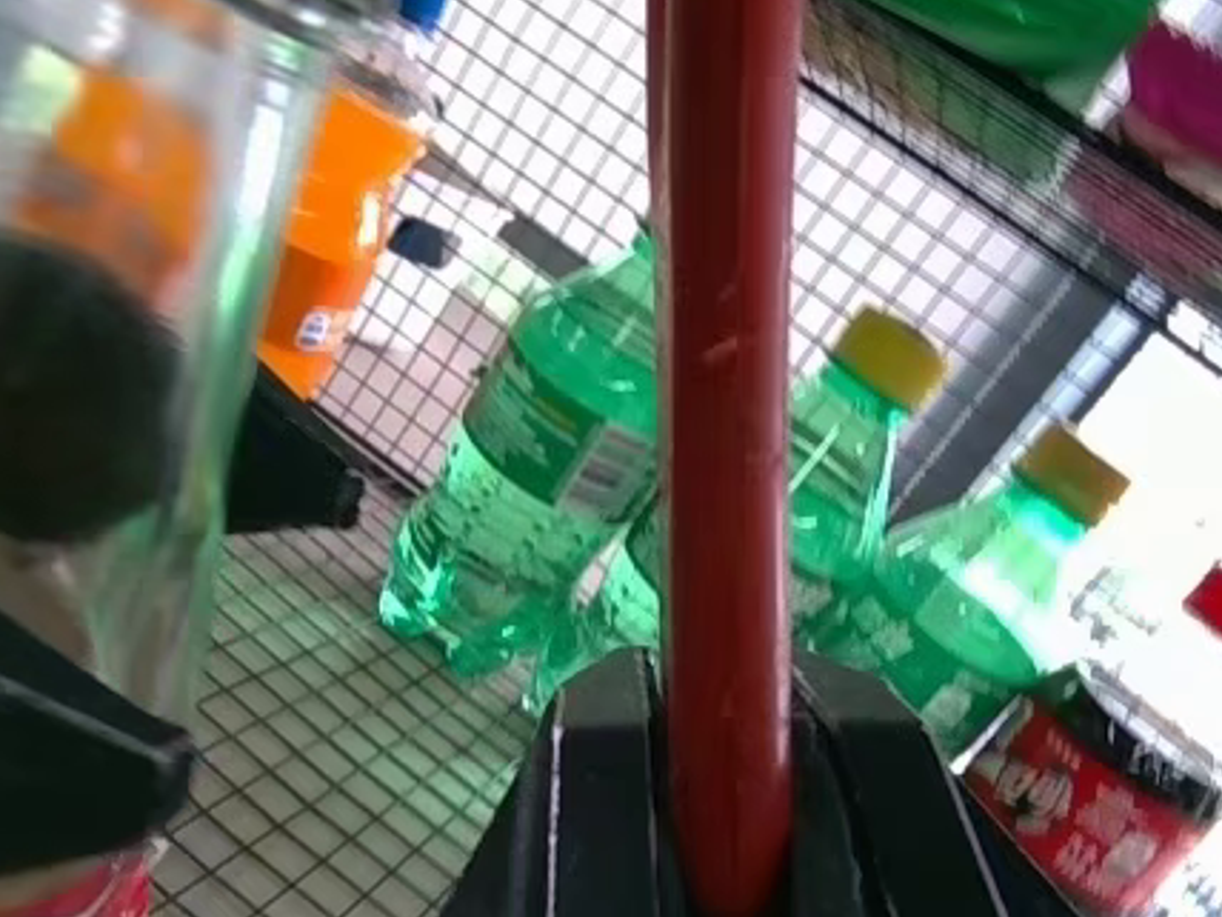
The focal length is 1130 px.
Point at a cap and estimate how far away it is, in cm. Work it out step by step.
Pixel: (880, 349)
Endpoints: (847, 326), (935, 389)
Apparent size = sqrt((935 - 847)**2 + (389 - 326)**2) = 108 px
Actual size ~ 2.9 cm
Depth = focal length * actual size / apparent size = 1130 * 2.9 / 108 = 30.3 cm
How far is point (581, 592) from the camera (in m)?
0.34
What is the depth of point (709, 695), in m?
0.07
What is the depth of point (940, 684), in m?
0.32
